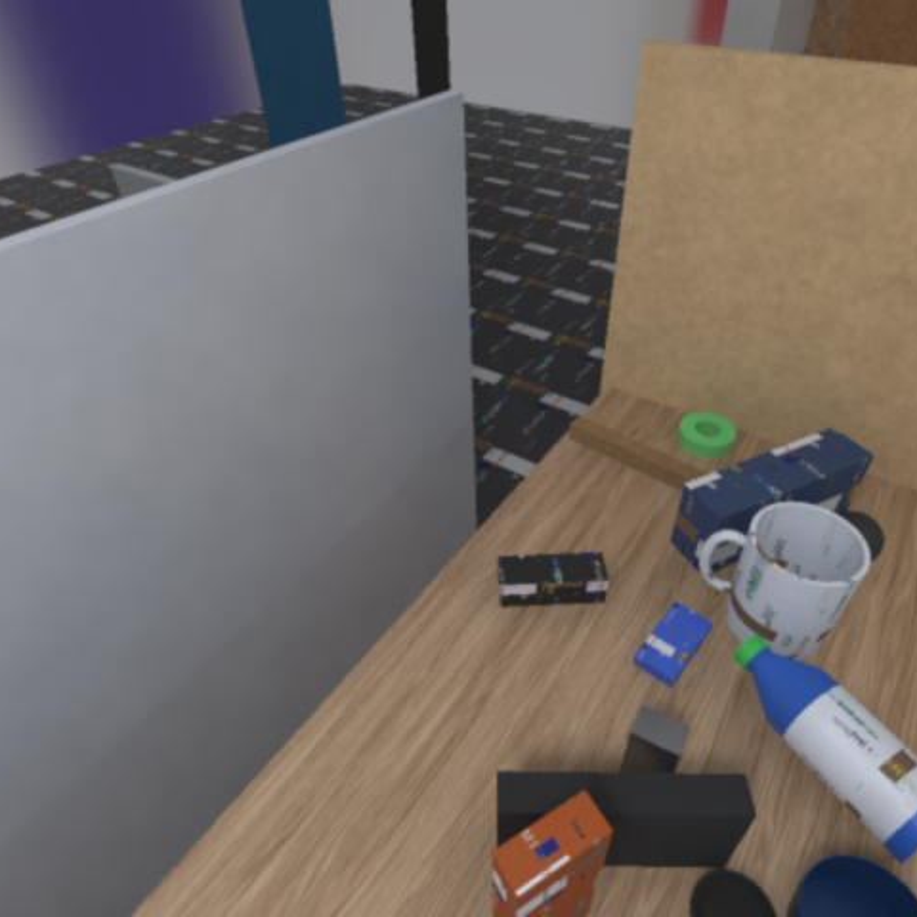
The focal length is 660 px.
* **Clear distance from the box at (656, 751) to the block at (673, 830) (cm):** 2 centimetres
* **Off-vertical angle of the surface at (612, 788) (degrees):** 90°
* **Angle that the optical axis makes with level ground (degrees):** 41°
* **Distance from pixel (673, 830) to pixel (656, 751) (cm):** 5 centimetres
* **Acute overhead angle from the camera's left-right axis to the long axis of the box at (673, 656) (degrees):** 48°
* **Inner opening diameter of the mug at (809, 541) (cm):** 9 centimetres
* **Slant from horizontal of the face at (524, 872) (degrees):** 0°
